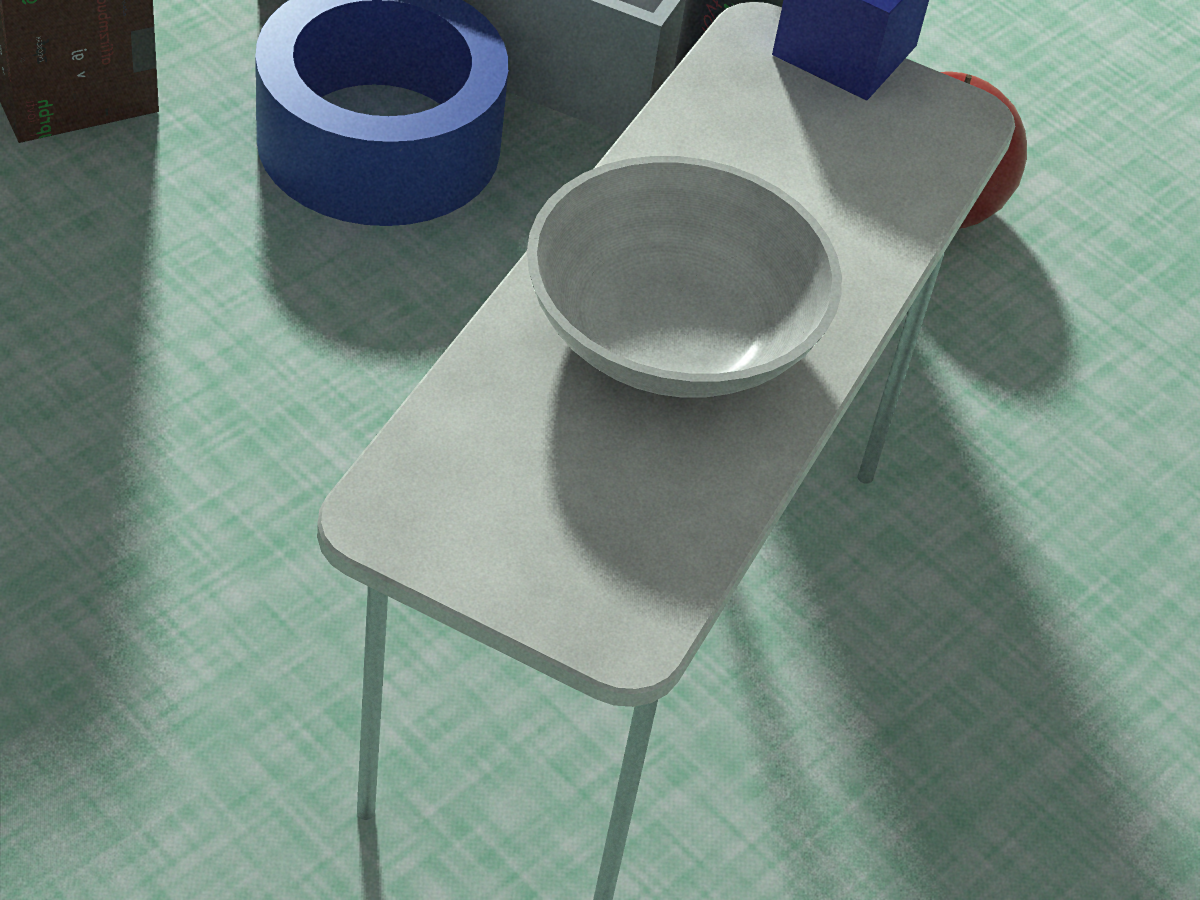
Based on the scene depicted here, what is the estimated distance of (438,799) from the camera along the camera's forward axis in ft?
2.53

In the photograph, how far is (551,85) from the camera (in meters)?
1.00

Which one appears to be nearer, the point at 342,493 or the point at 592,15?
the point at 342,493

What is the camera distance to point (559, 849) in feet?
2.50

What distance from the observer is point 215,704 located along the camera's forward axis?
786 millimetres

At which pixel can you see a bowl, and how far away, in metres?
[683,275], 0.690 metres

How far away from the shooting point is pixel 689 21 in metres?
0.90

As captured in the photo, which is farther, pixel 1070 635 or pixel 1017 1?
pixel 1017 1

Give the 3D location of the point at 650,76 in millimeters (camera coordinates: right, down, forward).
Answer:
(22, -163, 973)

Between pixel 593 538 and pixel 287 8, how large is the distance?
42.2 centimetres

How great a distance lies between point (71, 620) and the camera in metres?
0.80

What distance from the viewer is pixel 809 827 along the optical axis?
779 millimetres

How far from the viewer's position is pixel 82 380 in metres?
0.88

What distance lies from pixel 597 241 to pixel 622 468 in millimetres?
83

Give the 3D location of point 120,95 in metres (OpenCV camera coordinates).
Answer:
(-0.207, -0.153, 0.963)

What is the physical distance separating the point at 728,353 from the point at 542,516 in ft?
0.28

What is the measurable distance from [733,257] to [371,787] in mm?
217

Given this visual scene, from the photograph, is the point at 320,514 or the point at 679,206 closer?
the point at 320,514
